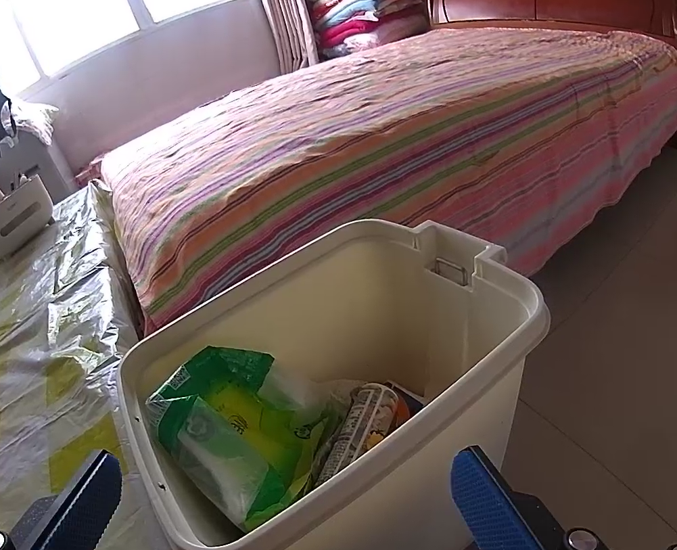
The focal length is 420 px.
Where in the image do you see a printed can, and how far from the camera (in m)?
(360, 426), 0.245 m

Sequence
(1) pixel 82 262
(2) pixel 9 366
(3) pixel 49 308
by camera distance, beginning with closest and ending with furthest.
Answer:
(2) pixel 9 366, (3) pixel 49 308, (1) pixel 82 262

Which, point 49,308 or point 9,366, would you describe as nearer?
point 9,366

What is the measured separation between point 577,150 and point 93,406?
0.913 metres

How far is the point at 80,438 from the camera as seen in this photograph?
0.651ft

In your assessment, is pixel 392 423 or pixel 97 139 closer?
pixel 392 423

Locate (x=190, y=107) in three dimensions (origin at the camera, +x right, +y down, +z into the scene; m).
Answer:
(-1.003, -1.231, 2.658)

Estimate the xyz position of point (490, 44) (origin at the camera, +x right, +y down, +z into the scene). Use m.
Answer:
(0.540, -0.808, 1.209)

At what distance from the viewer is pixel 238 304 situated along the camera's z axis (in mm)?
270

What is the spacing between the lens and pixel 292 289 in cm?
28.7

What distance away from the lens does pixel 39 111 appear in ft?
5.946

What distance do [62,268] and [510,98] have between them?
745 mm

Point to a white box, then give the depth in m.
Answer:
[9, 223], 0.671 m

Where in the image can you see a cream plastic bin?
[384, 507]

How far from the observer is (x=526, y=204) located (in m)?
0.688

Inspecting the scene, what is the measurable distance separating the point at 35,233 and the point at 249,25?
2602 millimetres

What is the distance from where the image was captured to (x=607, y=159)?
819 millimetres

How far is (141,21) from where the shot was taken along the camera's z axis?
7.386ft

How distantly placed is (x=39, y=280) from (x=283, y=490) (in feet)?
1.632

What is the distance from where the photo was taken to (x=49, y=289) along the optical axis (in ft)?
1.406

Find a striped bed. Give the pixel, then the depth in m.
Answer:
[418,122], 0.551 m
